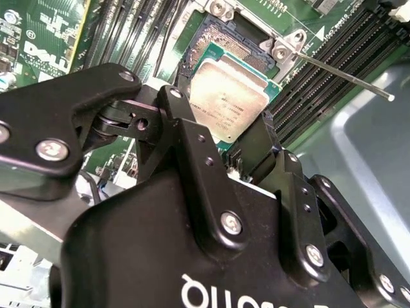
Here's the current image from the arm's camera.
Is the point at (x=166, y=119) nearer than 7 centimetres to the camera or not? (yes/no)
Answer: No.
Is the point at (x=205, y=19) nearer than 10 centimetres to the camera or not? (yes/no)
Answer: No.
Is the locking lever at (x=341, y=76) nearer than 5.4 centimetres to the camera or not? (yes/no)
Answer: No.
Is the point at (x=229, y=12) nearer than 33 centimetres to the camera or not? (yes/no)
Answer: Yes.
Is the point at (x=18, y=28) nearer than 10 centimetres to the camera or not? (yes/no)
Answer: No.
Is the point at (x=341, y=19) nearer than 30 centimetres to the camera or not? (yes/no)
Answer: Yes.
